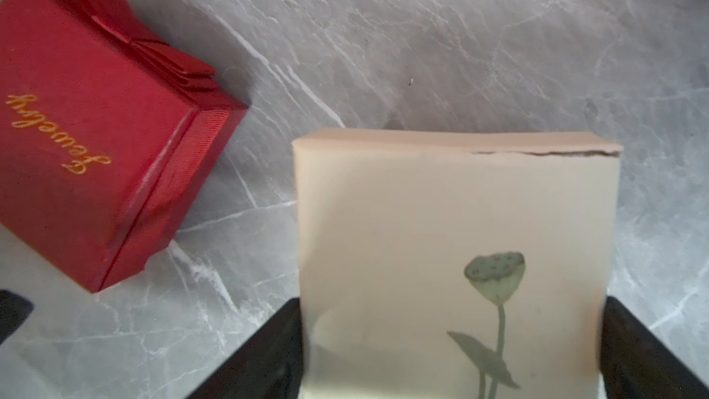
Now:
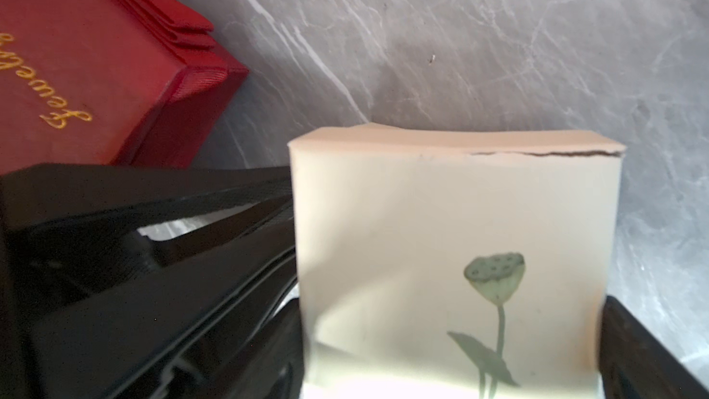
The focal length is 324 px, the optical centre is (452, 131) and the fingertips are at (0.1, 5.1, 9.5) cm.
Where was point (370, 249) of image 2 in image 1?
[371, 247]
